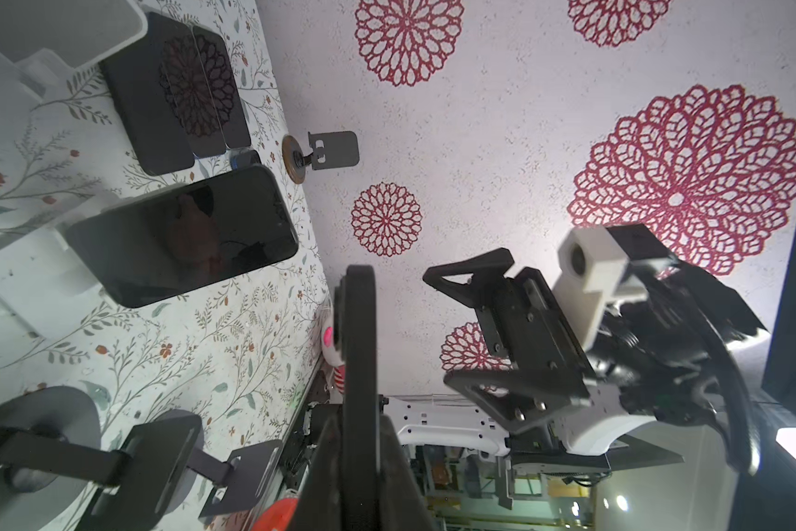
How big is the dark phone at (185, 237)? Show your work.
Actual size ≈ 14.6 cm
Opposite edges: (89, 269), (284, 205)
Apparent size = √((284 − 89)² + (269 − 205)²) = 205 px
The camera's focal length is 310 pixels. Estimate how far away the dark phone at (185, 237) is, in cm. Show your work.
Depth = focal length × actual size ÷ apparent size = 310 × 14.6 ÷ 205 = 22.1 cm
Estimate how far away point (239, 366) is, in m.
0.420
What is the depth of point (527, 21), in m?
0.577
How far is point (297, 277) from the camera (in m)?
0.613
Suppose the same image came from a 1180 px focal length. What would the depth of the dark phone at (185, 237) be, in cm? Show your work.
Depth = focal length × actual size ÷ apparent size = 1180 × 14.6 ÷ 205 = 84.0 cm
